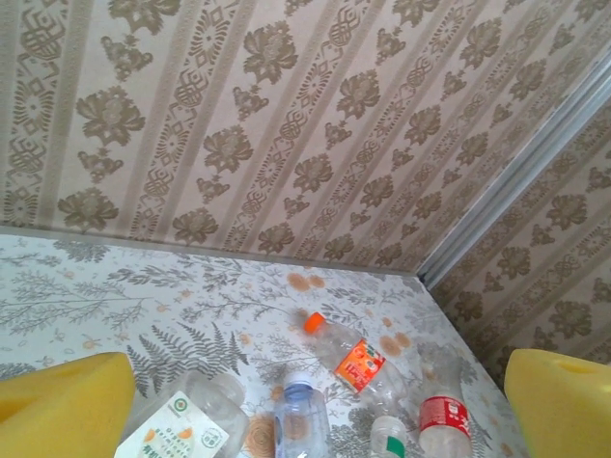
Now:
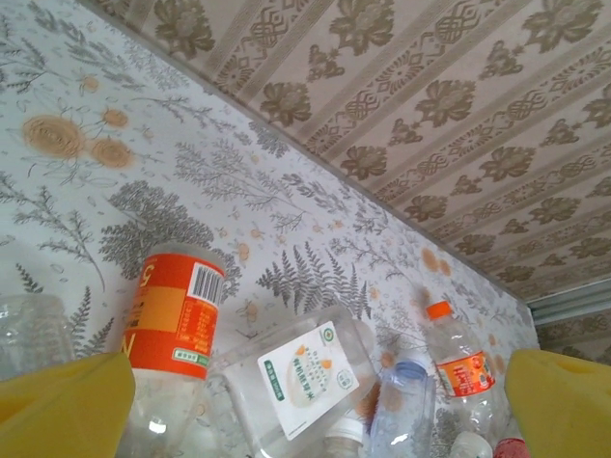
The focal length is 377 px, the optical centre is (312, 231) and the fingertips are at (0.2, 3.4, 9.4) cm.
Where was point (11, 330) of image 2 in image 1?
out of view
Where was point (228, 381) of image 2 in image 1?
out of view
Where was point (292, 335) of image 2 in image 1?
[135, 425]
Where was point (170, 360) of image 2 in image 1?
out of view
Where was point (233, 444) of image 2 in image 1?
out of view
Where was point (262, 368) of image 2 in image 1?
out of view
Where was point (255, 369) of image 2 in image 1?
out of view
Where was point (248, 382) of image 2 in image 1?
out of view
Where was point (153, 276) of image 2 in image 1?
out of view
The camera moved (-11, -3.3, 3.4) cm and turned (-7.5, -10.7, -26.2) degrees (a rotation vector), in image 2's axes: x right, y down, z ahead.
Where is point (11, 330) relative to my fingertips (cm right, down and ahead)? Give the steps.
Same point in image 1: out of view, so can't triangulate
Depth ≈ 22.8 cm
Right of the camera ≈ -18.4 cm
Down from the camera ≈ 6.1 cm
Offset = (right, down, depth) - fingertips = (-18.4, 6.1, 22.8) - (0.2, 3.4, 9.4) = (-18.6, 2.7, 13.4) cm
Would closing now pinch that exact spot? no
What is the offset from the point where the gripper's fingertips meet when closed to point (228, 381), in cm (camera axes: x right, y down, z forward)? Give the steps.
Same point in image 1: out of view, so can't triangulate
Depth ≈ 25.3 cm
Right of the camera = (x - centre x) · depth / focal length = (228 - 312) · 25.3 / 377 = -5.6 cm
Down from the camera = (y - centre y) · depth / focal length = (381 - 231) · 25.3 / 377 = 10.1 cm
Offset = (right, down, depth) - fingertips = (-5.6, 10.1, 25.3) - (0.2, 3.4, 9.4) = (-5.8, 6.7, 15.9) cm
Would closing now pinch that exact spot? no
